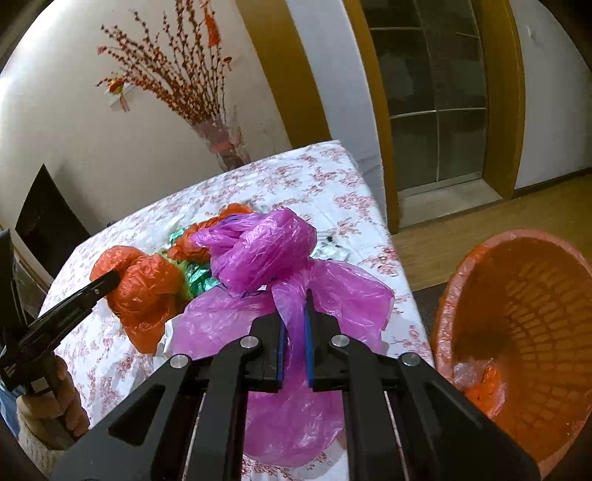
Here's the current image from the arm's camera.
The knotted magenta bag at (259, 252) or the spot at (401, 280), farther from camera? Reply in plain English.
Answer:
It would be the spot at (401, 280).
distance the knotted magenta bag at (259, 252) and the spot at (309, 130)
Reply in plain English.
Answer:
approx 32.9 inches
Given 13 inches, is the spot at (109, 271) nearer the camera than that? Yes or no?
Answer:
yes
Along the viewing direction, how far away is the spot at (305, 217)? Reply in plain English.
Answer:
Somewhere near 12.0 inches.
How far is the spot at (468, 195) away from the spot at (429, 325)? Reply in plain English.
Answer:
Roughly 59.9 inches in a straight line.
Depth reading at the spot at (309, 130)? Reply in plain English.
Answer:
32.4 inches or so.
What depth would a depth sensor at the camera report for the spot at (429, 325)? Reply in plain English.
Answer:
Around 6.9 inches.
